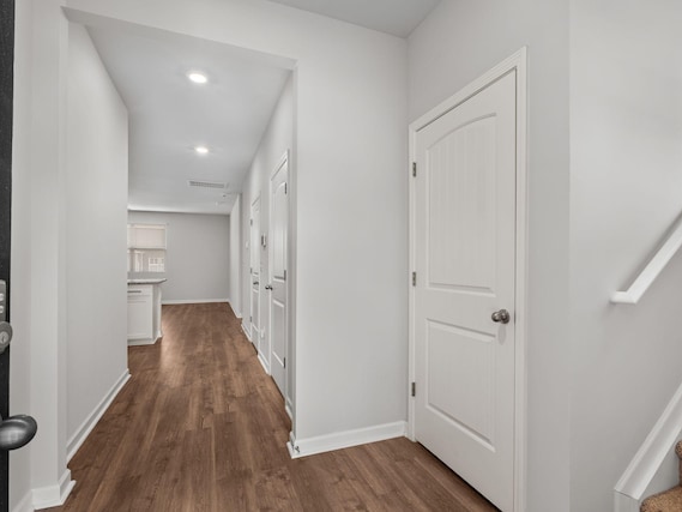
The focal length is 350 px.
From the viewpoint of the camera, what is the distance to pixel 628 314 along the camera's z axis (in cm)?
143

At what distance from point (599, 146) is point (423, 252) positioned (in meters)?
1.07

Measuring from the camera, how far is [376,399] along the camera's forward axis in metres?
2.34

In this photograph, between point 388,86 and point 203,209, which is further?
point 203,209

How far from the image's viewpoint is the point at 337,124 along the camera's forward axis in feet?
7.44

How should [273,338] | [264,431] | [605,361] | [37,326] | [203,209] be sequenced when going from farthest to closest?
[203,209] → [273,338] → [264,431] → [37,326] → [605,361]

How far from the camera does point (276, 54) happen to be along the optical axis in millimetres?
2135

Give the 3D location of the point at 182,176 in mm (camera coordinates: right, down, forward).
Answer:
(-2750, -1379, 6169)

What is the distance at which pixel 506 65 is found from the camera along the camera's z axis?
1599 millimetres

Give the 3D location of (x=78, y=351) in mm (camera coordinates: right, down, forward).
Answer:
(-1666, 610, 2264)

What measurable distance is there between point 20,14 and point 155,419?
99.5 inches

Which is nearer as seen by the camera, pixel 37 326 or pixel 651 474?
pixel 651 474

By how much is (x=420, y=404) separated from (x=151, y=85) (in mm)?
3357

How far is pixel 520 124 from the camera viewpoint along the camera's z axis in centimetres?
153

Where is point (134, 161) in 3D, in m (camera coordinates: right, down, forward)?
(-3.08, -1.42, 5.32)

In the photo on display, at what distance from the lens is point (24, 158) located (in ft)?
5.49

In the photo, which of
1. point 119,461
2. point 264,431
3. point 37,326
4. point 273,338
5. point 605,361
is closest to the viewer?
point 605,361

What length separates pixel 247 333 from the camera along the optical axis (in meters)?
5.71

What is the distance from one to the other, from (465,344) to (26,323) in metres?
2.17

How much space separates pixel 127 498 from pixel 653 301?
2.62m

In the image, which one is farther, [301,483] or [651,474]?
[301,483]

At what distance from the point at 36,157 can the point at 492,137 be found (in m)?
2.23

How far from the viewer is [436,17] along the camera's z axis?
6.95ft
